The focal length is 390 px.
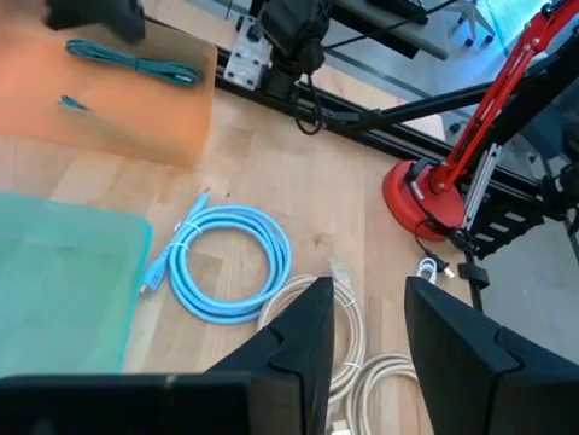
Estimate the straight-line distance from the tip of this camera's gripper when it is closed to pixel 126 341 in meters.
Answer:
0.34

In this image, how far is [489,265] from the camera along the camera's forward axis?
192.9 centimetres

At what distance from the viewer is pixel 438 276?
22.35 inches

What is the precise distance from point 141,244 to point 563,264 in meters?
2.53

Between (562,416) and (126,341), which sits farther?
(126,341)

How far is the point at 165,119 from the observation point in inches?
21.47

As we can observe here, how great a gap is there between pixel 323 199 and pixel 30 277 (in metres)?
0.35

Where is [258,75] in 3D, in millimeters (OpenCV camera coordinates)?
(-47, -226, 634)

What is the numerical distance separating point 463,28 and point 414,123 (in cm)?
349.2

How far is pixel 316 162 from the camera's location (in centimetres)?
61.0

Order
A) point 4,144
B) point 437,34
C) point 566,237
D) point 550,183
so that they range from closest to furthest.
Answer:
point 4,144 → point 550,183 → point 437,34 → point 566,237

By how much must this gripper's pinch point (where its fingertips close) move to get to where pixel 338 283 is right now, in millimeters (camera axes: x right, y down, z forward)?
(40, 62, 377)

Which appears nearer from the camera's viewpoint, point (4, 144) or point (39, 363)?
point (39, 363)

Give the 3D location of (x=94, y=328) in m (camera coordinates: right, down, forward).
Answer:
(-0.181, 0.104, 0.384)

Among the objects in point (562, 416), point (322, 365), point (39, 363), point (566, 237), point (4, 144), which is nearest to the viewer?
point (562, 416)

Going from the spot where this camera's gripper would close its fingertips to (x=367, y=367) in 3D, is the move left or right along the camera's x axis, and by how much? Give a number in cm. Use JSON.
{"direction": "right", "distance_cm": 7.0}

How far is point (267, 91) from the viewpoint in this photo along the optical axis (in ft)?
2.04

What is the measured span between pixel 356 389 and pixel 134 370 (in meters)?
0.23

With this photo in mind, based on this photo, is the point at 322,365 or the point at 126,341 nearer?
the point at 322,365

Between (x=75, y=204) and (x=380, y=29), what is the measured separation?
699 mm

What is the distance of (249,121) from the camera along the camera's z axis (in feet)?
1.99

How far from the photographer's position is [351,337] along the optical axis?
45.4 centimetres

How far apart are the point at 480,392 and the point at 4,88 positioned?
1.924 ft

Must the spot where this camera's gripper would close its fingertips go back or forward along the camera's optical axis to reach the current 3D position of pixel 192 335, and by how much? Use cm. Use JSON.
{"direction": "forward", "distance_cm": 30.1}

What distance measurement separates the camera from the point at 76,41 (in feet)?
1.80

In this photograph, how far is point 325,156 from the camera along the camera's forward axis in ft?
2.05

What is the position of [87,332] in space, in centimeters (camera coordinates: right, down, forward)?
(-18.5, 10.7, 38.0)
